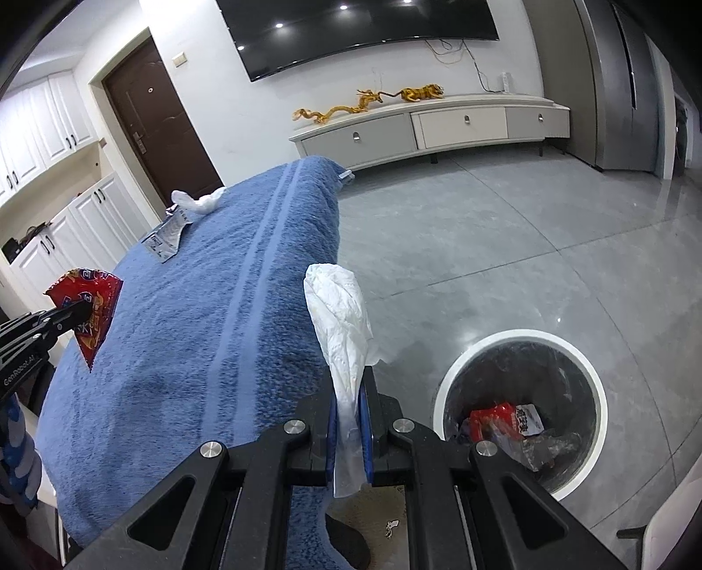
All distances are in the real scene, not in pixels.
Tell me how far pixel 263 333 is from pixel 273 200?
0.781ft

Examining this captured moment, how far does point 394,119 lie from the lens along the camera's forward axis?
1.140m

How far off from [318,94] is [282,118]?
266mm

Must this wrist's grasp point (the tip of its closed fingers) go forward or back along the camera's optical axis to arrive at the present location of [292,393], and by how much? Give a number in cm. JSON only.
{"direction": "forward", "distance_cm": 2.4}

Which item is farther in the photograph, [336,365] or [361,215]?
[361,215]

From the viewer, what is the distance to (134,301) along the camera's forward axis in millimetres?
303

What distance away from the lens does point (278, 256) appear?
0.763 feet

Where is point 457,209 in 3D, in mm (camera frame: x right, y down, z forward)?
(473, -410, 1033)

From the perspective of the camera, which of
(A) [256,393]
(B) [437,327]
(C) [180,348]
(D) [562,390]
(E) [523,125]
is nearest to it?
(A) [256,393]

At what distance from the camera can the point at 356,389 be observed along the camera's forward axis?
0.099 m

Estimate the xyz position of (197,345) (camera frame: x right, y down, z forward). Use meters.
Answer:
(-0.117, 0.032, 0.187)

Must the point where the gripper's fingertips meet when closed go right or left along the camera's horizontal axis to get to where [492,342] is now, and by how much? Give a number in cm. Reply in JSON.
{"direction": "right", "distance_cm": 20.0}

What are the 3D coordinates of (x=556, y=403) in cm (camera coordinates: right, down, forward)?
(34.4, 16.1, 32.0)

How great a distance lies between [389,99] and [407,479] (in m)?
1.689

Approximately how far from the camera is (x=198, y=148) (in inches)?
71.78

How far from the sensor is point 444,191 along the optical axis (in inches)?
45.84

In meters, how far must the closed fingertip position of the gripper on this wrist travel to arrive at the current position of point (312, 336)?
0.072

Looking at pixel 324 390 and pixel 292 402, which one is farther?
pixel 292 402

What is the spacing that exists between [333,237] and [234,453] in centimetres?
28.1

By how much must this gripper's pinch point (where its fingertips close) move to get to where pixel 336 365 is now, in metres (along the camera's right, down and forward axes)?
(-0.005, -0.013, -0.025)

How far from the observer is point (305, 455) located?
6.7 centimetres

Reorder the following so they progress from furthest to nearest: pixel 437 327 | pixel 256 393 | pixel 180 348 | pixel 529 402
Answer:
pixel 437 327 > pixel 529 402 > pixel 180 348 > pixel 256 393

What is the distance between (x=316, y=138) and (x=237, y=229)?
1.160 m

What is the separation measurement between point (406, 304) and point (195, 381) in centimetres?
67.1

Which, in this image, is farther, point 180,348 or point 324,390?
point 180,348

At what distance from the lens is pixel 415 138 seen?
1.216 m

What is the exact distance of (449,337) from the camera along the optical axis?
0.654m
